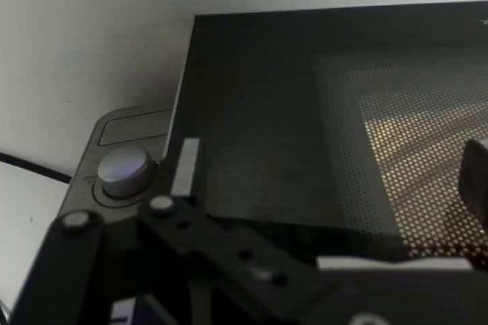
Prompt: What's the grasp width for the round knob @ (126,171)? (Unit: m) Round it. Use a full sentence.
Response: The round knob @ (126,171) is roughly 0.03 metres across.

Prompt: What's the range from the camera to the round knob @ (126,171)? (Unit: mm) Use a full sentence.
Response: From where the picture was taken, the round knob @ (126,171) is about 258 millimetres away.

